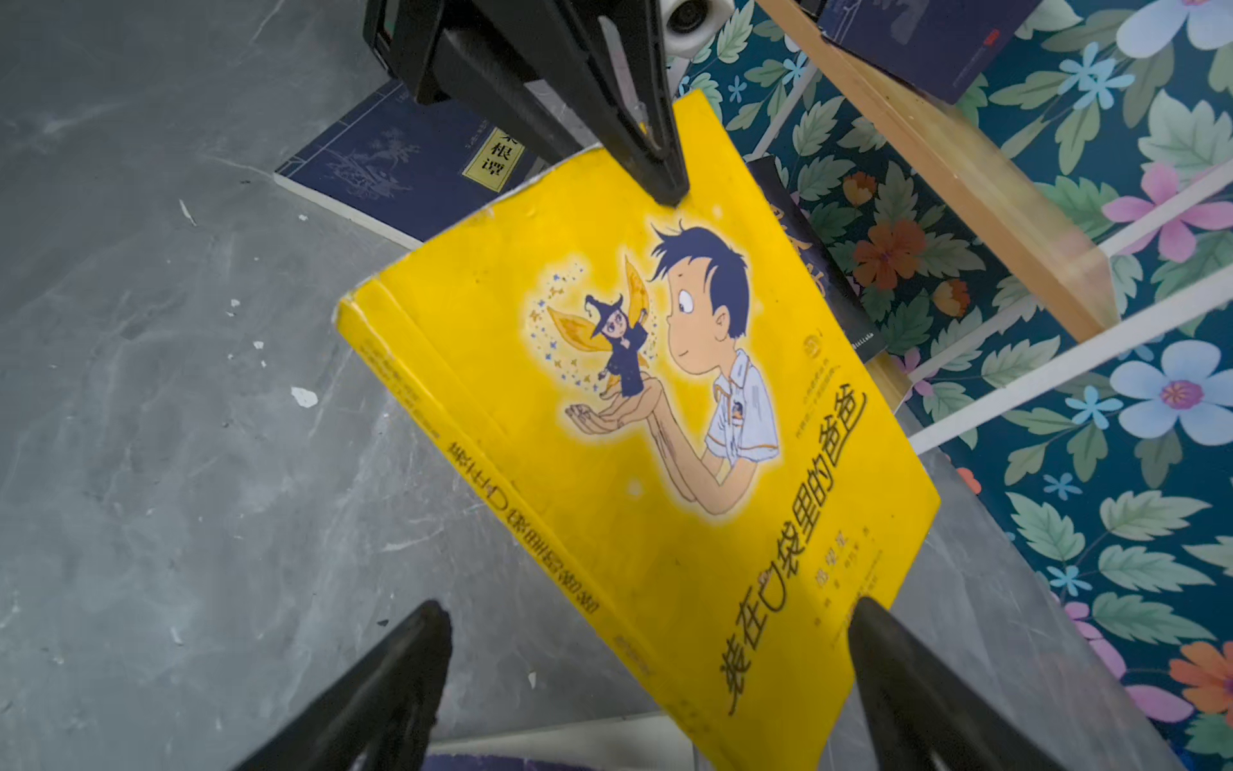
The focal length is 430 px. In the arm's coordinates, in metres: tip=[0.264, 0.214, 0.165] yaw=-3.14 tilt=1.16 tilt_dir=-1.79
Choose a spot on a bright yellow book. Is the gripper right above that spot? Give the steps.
Bright yellow book: pixel (666, 434)
Going straight down, the gripper lands at: (588, 638)
Offset right in the image ≈ 0.016 m
Offset up in the image ≈ 0.052 m
Image right, in the arm's axes = (cos(yaw), sin(yaw)) = (cos(-3.14), sin(-3.14)) = (-1.000, -0.002)
Image up, in the arm's axes = (-sin(yaw), cos(yaw)) = (0.002, -1.000)
Move = offset right * image right + offset up * image up = 0.016 * (-1.000, -0.002) + 0.052 * (0.002, -1.000) = (-0.016, -0.052) m
New position = tip + move = (0.264, 0.214) + (-0.016, -0.052) = (0.248, 0.162) m
Length of the move = sqrt((-0.016)^2 + (-0.052)^2) = 0.054 m
Lined up (within 0.02 m)? 0.054 >= 0.02, so no
